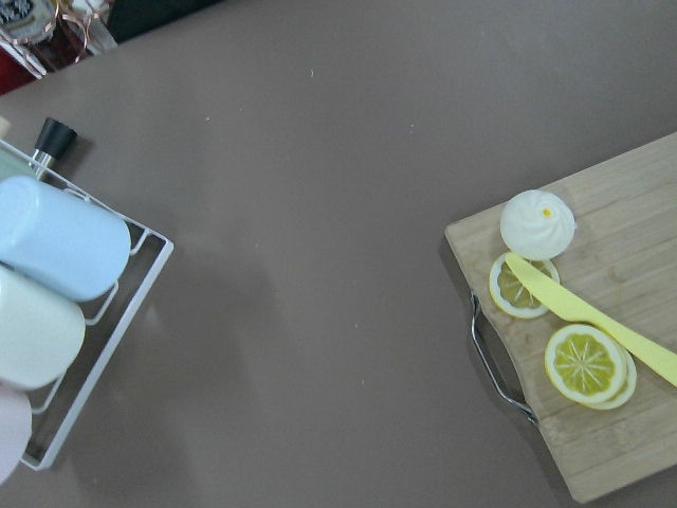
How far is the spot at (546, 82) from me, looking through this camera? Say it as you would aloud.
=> Four hundred eighty-eight millimetres.
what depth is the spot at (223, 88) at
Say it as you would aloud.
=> Five hundred twenty-seven millimetres.
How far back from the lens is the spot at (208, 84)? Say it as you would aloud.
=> Five hundred thirty-one millimetres.
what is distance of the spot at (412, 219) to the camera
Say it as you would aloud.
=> Four hundred sixty-four millimetres.
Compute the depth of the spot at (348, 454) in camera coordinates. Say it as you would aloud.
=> Four hundred fourteen millimetres.
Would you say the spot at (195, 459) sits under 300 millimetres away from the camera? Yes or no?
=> No.
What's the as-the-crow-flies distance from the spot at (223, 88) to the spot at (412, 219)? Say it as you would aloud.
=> Two hundred forty-nine millimetres.
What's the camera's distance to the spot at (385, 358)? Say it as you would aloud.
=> Four hundred thirty-two millimetres.
